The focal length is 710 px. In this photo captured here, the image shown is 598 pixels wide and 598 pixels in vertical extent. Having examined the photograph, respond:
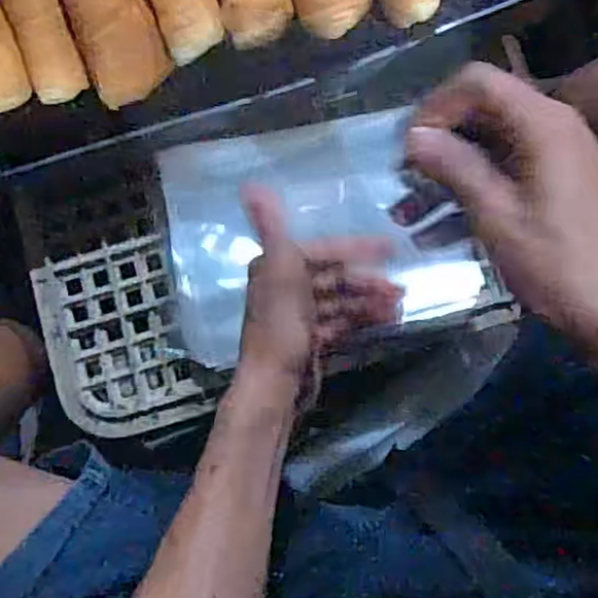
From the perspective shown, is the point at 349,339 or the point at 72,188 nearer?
the point at 349,339

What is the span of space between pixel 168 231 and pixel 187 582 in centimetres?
27.5

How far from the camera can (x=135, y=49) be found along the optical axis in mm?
470

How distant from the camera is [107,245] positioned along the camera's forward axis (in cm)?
55.4

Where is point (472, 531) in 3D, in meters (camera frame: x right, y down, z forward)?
(0.098, 0.130, 0.410)

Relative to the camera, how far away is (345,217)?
0.53 meters

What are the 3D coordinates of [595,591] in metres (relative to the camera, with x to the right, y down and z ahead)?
(0.147, 0.144, 0.363)

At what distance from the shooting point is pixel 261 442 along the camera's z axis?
371 millimetres

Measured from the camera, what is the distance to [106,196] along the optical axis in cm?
54.1

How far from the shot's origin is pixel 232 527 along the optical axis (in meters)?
0.35

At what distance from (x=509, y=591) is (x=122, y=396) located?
1.007 ft

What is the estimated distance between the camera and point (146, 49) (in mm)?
476

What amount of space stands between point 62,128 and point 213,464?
0.948ft

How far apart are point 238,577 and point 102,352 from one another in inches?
10.09

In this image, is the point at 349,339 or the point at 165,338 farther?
the point at 165,338

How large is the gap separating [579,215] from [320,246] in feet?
0.59

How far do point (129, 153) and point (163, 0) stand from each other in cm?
11.5

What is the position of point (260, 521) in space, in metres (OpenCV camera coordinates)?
(-0.019, 0.111, 0.365)

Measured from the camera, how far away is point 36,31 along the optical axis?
0.47 meters

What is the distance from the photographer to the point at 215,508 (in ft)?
1.16

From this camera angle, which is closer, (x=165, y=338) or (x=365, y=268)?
(x=365, y=268)
